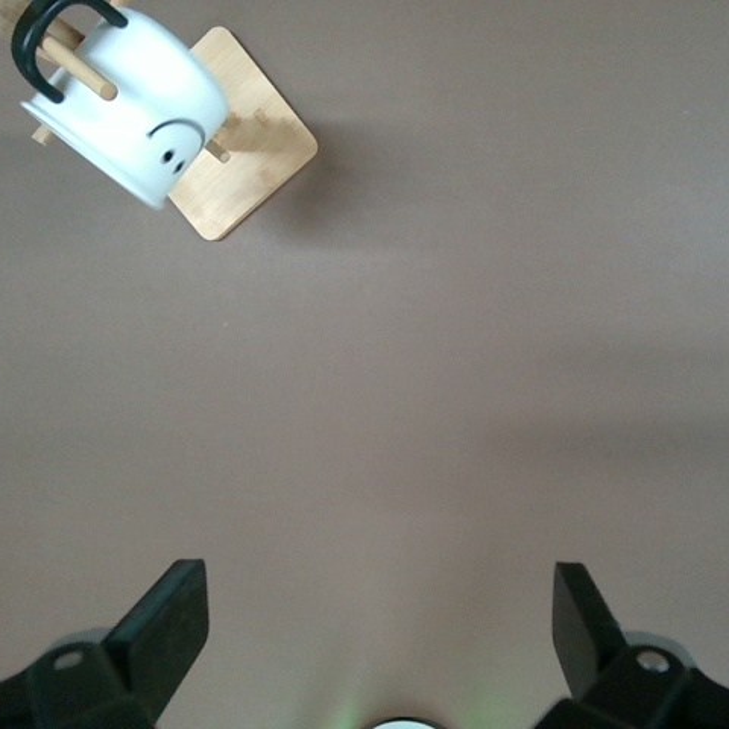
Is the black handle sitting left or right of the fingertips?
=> Left.
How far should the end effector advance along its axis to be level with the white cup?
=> Approx. 199mm.
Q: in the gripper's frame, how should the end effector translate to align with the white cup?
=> Left by 152mm, up by 185mm.
